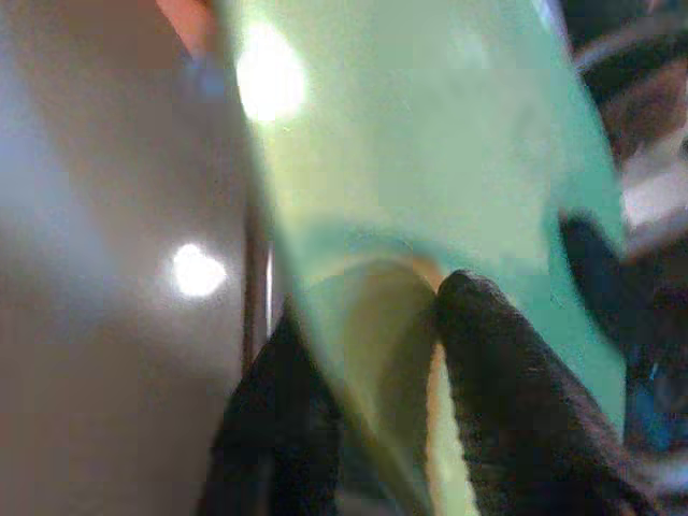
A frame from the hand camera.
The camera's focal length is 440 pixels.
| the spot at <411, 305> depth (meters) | 0.09 |
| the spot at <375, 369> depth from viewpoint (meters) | 0.08 |
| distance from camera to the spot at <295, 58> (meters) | 0.09 |
